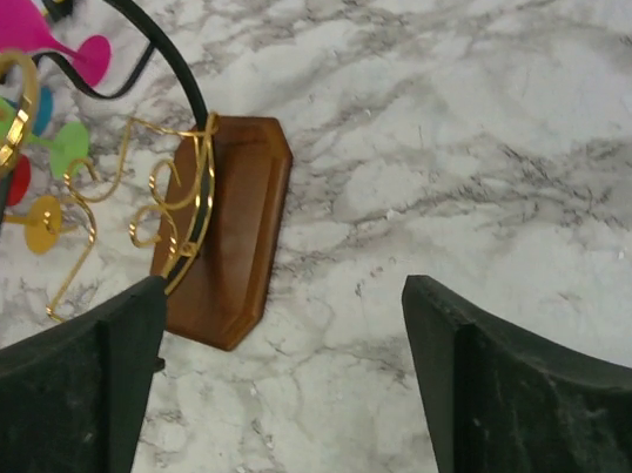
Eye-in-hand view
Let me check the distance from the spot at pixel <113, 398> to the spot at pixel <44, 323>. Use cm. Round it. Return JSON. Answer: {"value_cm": 53}
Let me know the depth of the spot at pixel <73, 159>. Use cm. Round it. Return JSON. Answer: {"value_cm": 56}
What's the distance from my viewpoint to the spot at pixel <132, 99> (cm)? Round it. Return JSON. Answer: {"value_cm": 53}
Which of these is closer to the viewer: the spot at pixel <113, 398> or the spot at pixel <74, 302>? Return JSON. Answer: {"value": "spot at pixel <113, 398>"}
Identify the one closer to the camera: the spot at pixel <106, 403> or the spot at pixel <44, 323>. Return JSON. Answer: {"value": "spot at pixel <106, 403>"}
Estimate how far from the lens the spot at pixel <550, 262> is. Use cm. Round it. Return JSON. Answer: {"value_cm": 31}
